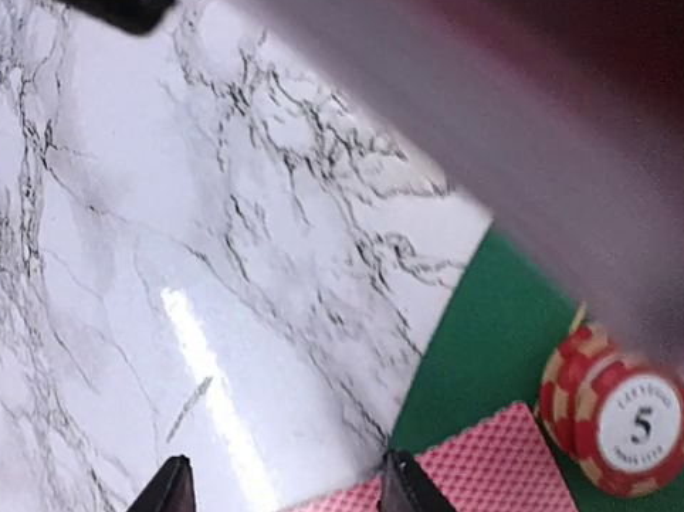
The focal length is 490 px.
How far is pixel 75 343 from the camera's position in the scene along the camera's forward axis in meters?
0.16

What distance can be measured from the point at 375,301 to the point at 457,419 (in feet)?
0.14

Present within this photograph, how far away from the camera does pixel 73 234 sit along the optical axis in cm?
17.1

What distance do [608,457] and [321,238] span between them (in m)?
0.11

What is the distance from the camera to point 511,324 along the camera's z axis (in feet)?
0.44

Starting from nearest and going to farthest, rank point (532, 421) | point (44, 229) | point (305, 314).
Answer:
point (532, 421) → point (305, 314) → point (44, 229)

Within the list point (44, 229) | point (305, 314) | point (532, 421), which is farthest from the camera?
point (44, 229)

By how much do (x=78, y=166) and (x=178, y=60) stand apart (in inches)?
2.35

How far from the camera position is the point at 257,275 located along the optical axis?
15.4 centimetres

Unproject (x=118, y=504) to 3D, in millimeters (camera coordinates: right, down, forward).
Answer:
(-78, 92, 149)

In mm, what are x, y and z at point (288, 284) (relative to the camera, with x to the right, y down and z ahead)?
(-17, 9, 152)

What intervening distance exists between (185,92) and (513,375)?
0.15m

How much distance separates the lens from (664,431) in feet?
0.36

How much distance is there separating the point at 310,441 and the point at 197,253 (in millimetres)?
72

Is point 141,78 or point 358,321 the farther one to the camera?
point 141,78

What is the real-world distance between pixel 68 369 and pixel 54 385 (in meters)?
0.01

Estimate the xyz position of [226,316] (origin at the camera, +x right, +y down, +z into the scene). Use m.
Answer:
(-0.037, 0.020, 0.154)

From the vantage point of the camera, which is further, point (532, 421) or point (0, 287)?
point (0, 287)

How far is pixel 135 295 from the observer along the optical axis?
0.529 ft

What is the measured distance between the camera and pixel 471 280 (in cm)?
14.0

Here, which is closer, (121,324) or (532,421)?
(532,421)

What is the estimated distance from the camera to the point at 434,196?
0.15m

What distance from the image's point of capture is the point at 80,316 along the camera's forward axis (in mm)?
164
